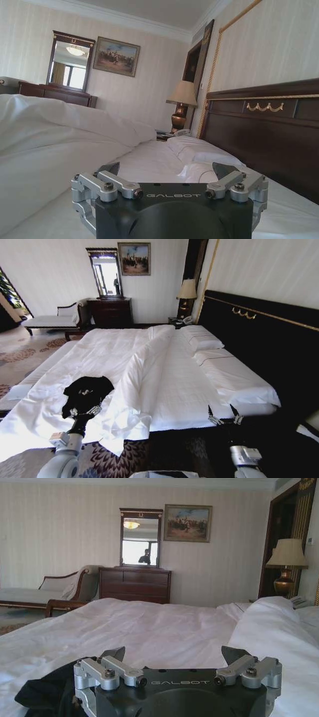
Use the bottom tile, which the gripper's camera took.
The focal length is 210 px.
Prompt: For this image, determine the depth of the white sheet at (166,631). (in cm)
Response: Roughly 108.7 centimeters from the viewpoint.

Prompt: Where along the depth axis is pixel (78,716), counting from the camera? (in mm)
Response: 456 millimeters from the camera.

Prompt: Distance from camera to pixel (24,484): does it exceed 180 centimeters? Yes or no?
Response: Yes

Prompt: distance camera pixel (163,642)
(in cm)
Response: Around 92.4 centimeters.

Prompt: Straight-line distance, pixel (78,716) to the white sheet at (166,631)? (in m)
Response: My estimate is 0.672 meters.

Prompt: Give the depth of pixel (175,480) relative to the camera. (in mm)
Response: About 3507 millimeters from the camera.

